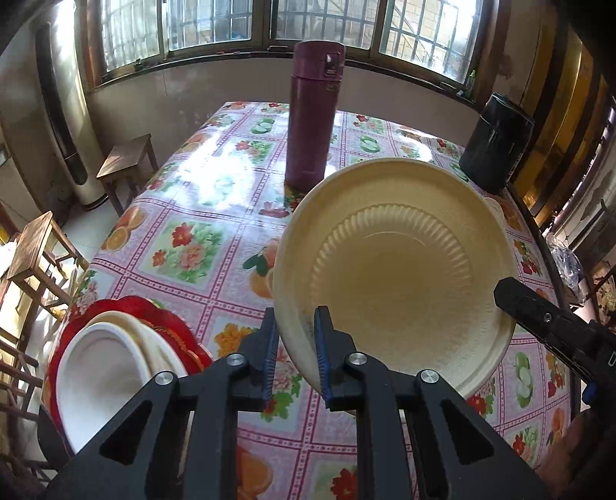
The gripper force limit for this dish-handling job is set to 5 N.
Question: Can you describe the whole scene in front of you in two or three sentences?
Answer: My gripper is holding a round cream dish with a ribbed inner surface above a table covered in a fruit-and-flower patterned cloth. A stack of white, cream and red dishes is at the left, and a tall purple flask and a black container stand further back. Wooden stools are beside the table, and barred windows line the far wall.

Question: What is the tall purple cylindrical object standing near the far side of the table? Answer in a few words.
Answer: An insulated flask

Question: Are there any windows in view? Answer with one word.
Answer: Yes

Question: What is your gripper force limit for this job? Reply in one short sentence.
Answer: My gripper force limit is 5 N.

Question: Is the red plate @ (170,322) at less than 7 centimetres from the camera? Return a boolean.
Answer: false

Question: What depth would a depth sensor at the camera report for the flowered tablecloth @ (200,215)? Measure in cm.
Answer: approx. 31.5 centimetres

